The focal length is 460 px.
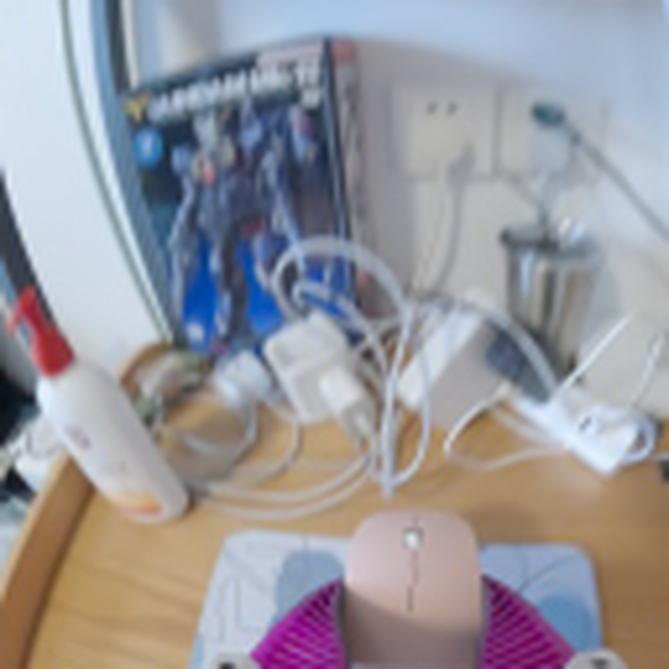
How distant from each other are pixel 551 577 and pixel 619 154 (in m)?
0.360

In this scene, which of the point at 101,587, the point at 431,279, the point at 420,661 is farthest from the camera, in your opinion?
the point at 431,279

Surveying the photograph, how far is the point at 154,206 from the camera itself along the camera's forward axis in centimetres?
38.7

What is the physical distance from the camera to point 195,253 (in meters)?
0.410

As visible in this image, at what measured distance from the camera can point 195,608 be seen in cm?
27.0

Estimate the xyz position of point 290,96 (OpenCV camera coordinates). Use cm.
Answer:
(-3.9, -17.9, 30.9)

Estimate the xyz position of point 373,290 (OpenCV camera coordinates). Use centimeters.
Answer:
(3.6, -4.2, 42.6)

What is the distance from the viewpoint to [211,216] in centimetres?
38.3

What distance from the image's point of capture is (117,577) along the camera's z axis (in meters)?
0.298

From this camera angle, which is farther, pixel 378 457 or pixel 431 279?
pixel 431 279

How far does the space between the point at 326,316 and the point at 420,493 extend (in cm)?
17.7

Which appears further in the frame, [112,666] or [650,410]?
[650,410]

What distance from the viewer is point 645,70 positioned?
27.8 centimetres

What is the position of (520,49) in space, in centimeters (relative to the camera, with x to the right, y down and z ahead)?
(14.1, -25.1, 30.8)

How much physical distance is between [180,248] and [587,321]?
40.6 centimetres

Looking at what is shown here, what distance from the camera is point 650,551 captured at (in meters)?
0.236

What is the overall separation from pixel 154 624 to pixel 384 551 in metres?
0.238

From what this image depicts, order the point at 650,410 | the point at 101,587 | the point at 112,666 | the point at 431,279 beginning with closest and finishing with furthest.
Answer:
1. the point at 112,666
2. the point at 101,587
3. the point at 650,410
4. the point at 431,279

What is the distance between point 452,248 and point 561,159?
0.458 ft

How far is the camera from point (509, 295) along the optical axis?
1.205 feet

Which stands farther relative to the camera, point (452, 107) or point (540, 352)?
point (452, 107)

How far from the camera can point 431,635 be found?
4.39 inches

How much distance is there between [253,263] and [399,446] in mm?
203
